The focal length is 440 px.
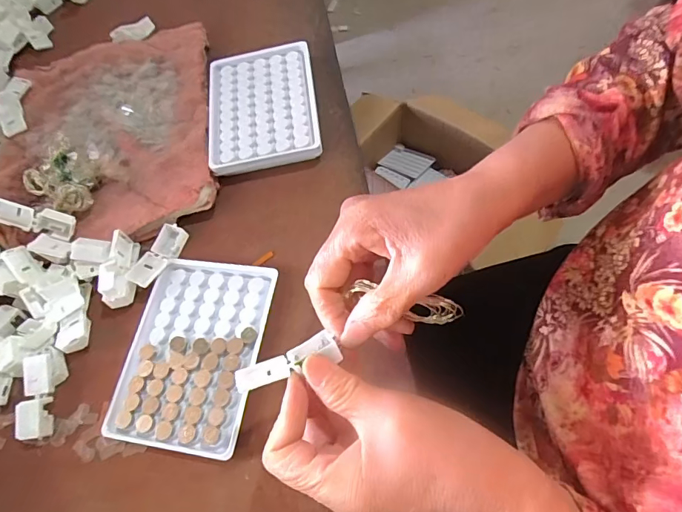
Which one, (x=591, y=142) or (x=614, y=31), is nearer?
(x=591, y=142)

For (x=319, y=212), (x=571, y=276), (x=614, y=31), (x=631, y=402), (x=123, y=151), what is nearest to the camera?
(x=631, y=402)

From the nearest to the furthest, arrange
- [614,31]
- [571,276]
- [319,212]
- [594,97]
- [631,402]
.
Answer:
1. [631,402]
2. [594,97]
3. [571,276]
4. [319,212]
5. [614,31]

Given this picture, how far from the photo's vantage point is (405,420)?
0.204 metres

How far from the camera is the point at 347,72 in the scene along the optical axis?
4.395 ft

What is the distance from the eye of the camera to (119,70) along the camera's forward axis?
17.48 inches

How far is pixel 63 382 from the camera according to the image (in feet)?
1.044

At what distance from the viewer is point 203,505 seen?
10.65 inches

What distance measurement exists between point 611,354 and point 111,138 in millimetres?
424

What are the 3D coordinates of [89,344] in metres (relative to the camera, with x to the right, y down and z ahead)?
(-0.189, 0.066, 0.329)

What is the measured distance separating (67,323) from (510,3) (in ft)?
5.319

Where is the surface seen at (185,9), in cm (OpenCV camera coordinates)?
(-17.4, -27.5, 49.1)

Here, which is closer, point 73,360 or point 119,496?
point 119,496

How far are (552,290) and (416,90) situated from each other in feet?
3.651

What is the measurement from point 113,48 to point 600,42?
57.97 inches

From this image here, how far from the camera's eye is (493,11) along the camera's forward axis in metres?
1.443

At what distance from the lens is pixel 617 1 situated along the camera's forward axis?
4.683ft

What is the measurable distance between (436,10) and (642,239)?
58.19 inches

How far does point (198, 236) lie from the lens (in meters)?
0.354

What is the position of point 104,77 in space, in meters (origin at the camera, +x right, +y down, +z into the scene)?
(-0.237, -0.179, 0.442)

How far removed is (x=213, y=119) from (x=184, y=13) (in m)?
0.190

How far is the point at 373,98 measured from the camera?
3.673 ft
